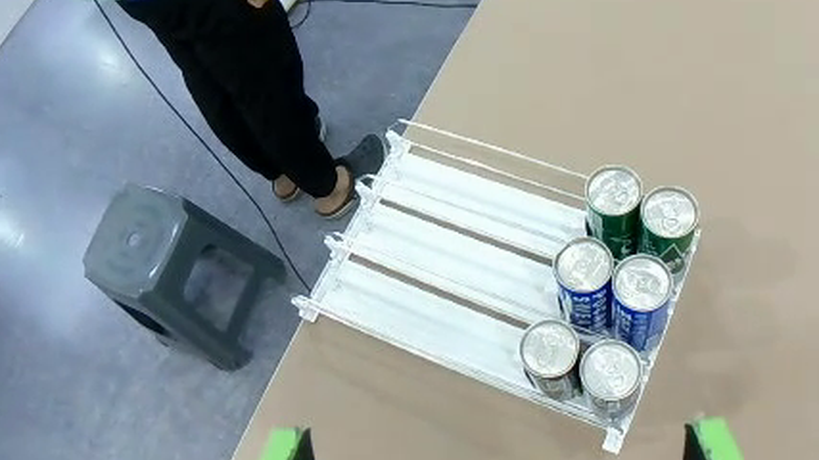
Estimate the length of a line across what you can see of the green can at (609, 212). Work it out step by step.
True size ≈ 4.6 cm
Edge pixels: (587, 212), (639, 212)
Apparent size = 639 − 587 = 52 px
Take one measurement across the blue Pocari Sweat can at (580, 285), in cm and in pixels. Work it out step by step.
True size ≈ 4.4 cm
Edge pixels: (559, 285), (610, 285)
Apparent size = 610 − 559 = 51 px
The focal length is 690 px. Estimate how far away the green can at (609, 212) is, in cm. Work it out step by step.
Depth = focal length × true size ÷ apparent size = 690 × 4.6 ÷ 52 = 61.0 cm
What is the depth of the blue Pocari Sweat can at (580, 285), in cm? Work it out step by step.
Depth = focal length × true size ÷ apparent size = 690 × 4.4 ÷ 51 = 59.5 cm
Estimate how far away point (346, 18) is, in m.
2.219
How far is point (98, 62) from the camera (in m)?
2.336
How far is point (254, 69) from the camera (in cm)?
127.7
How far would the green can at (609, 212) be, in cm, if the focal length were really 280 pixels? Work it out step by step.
Depth = focal length × true size ÷ apparent size = 280 × 4.6 ÷ 52 = 24.8 cm
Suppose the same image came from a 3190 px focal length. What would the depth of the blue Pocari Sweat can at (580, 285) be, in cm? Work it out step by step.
Depth = focal length × true size ÷ apparent size = 3190 × 4.4 ÷ 51 = 275.2 cm
